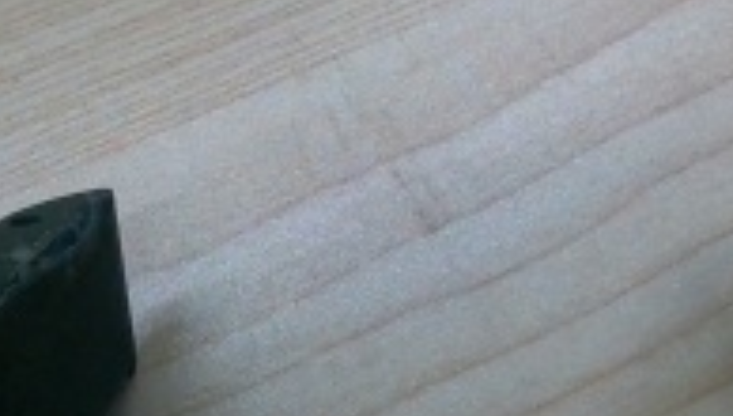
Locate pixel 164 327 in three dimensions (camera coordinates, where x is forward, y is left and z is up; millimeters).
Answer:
(103, 25, -15)

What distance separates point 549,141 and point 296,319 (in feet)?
0.140

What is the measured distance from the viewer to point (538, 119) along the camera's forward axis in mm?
115

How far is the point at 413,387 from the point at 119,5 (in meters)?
0.073

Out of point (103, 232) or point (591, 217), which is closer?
point (103, 232)

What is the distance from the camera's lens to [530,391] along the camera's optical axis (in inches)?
3.83

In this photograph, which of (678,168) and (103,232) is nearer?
(103,232)

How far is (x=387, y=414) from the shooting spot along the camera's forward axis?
0.097 m

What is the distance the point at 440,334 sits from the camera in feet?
0.331

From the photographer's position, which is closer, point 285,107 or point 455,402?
point 455,402

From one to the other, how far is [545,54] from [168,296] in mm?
63

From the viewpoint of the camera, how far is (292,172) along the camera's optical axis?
0.112 m

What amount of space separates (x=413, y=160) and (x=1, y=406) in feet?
0.204

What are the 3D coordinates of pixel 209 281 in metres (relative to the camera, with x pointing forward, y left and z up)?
(0.105, 0.020, -0.010)

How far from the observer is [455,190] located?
4.34 inches

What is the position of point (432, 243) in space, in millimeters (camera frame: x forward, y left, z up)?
(107, -9, -5)

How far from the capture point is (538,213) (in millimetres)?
108

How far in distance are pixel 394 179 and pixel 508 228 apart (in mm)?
17

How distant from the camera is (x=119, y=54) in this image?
122 mm

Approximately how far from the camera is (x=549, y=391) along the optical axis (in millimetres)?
97

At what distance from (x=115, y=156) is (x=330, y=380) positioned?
4.4 centimetres
